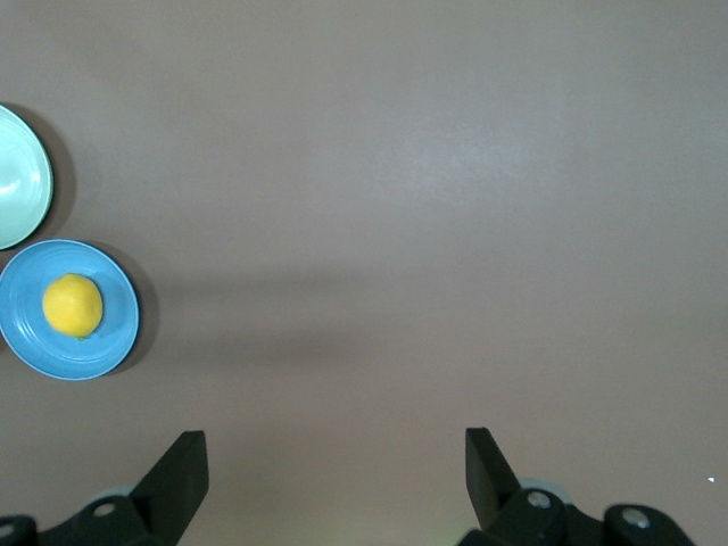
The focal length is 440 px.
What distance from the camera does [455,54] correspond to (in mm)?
554

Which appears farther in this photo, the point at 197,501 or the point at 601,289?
the point at 601,289

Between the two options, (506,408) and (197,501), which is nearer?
(197,501)

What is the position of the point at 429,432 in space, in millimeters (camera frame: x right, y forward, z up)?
(89, 627, -225)

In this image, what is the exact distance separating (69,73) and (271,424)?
0.548 m

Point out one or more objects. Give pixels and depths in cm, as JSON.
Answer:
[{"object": "blue plate", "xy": [110, 345], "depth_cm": 61.3}, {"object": "lemon", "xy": [74, 305], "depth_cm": 56.2}]

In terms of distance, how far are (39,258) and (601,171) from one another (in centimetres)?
76.3

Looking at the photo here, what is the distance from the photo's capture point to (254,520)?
65.7 cm

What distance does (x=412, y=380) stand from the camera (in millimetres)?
617

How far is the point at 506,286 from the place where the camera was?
594mm

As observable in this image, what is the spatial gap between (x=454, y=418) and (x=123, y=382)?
0.480 meters

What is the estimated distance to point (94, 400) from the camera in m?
0.640

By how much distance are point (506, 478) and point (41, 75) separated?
72.8cm

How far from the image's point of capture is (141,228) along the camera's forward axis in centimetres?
60.1

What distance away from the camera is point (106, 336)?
0.613m

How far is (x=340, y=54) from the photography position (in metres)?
0.559

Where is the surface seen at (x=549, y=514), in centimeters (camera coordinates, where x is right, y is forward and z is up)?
(4.1, 9.9, -5.4)
